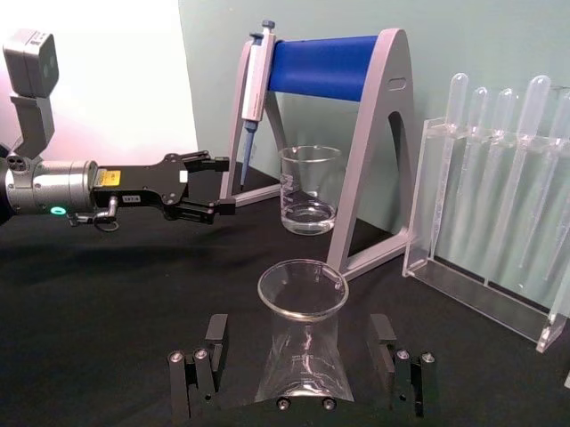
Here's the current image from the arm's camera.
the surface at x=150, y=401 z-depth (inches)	10.9
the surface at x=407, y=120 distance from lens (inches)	15.3
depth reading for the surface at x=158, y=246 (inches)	19.6
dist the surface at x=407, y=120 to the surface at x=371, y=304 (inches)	8.2
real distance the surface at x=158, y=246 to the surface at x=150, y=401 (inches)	10.0
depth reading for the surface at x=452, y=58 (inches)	15.1
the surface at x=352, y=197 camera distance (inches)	15.0
